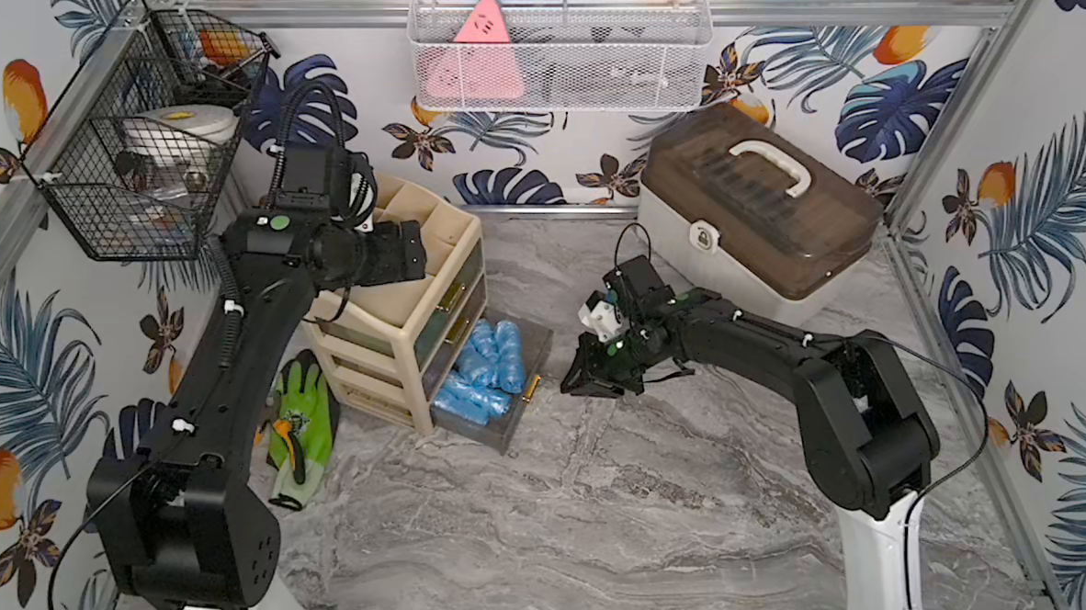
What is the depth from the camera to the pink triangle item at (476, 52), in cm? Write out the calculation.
Actual size: about 11.9 cm
Edges: (476, 6), (476, 99)
Size in pixels = 99 - 6 = 93 px
Focal length: about 690 px
Distance = focal length * actual size / size in pixels = 690 * 11.9 / 93 = 88.3 cm
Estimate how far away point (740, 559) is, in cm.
86.5
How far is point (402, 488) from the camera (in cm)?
92.0
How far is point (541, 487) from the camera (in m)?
0.92
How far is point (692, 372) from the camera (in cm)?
82.5
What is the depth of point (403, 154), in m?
1.20
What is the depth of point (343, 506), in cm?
90.4
